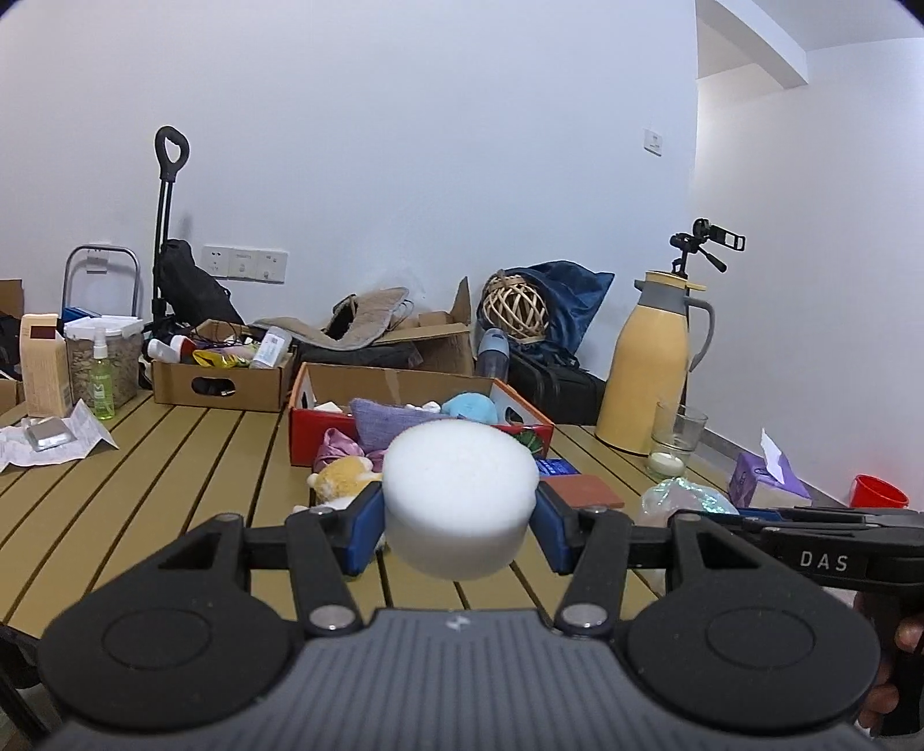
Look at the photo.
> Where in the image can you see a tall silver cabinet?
There isn't a tall silver cabinet in this view.
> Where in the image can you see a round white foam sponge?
x=458, y=496
